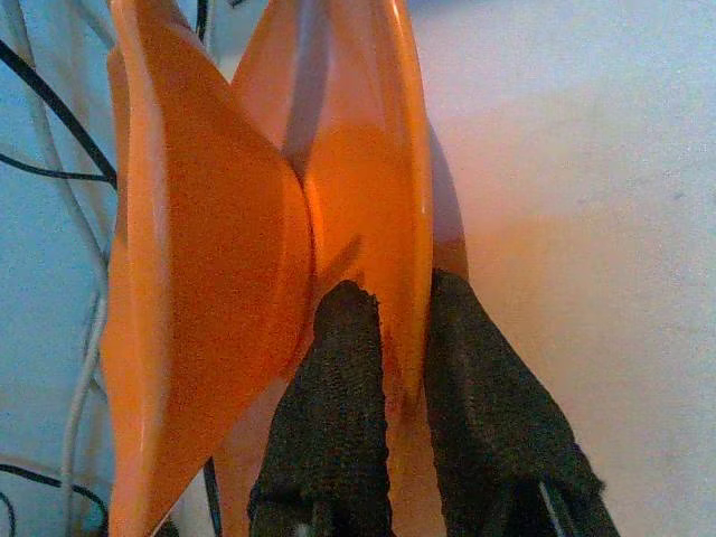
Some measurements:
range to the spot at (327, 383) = 66 mm
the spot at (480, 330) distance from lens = 73 mm
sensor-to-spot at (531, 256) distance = 100 mm
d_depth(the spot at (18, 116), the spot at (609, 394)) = 184 mm
